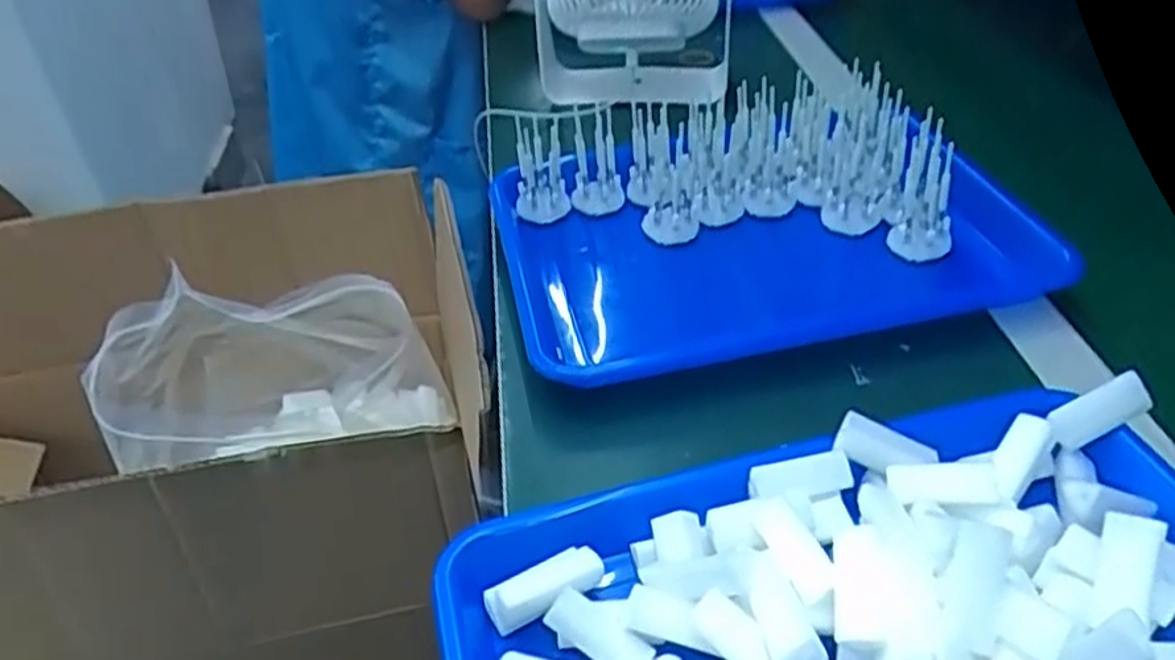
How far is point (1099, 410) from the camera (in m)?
0.409
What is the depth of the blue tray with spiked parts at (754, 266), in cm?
57.5
